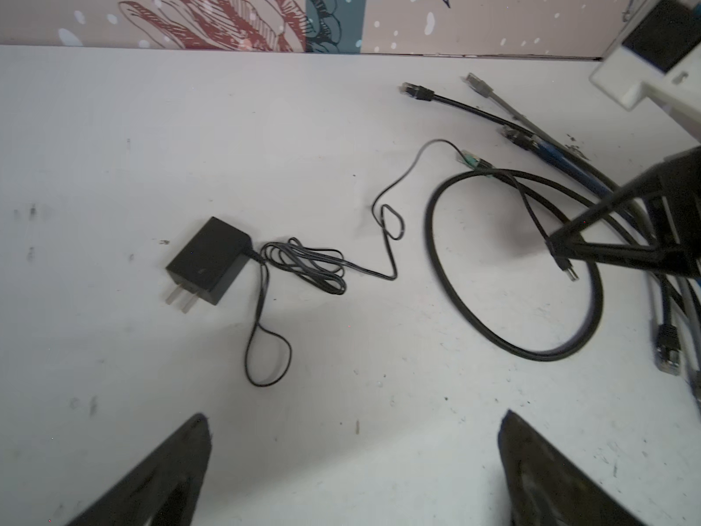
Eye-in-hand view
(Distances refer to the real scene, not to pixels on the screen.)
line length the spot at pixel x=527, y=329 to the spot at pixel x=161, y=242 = 308 millimetres
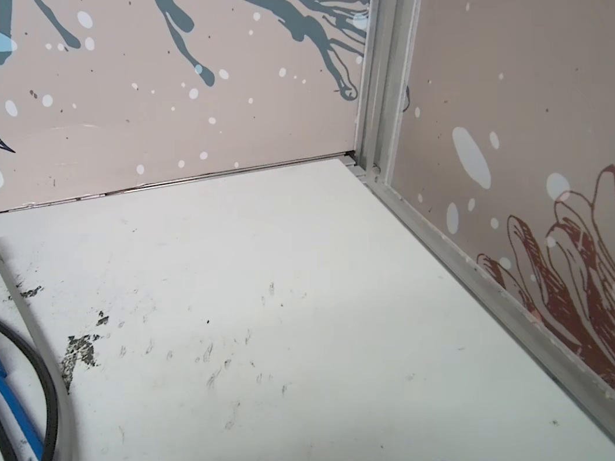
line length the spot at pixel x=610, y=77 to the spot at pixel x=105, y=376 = 360 millimetres
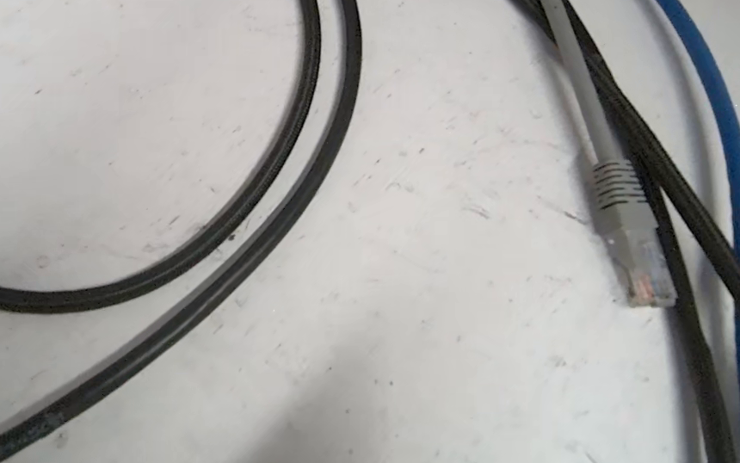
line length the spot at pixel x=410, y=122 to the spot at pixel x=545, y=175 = 48 millimetres
